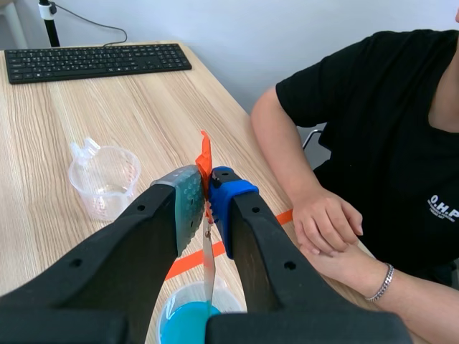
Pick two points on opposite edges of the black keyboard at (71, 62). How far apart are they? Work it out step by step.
True span ≈ 40.8 cm
Edges: (7, 67), (184, 55)
Span in pixels = √((184 − 7)² + (67 − 55)²) = 177 px
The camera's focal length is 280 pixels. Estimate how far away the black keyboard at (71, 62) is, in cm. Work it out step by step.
Distance = focal length × true span ÷ span in pixels = 280 × 40.8 ÷ 177 = 64.5 cm
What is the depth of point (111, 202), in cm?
38.5
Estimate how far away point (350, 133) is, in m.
0.564
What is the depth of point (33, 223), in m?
0.407
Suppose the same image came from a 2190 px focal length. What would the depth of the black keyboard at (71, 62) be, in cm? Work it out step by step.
Distance = focal length × true span ÷ span in pixels = 2190 × 40.8 ÷ 177 = 504.8 cm
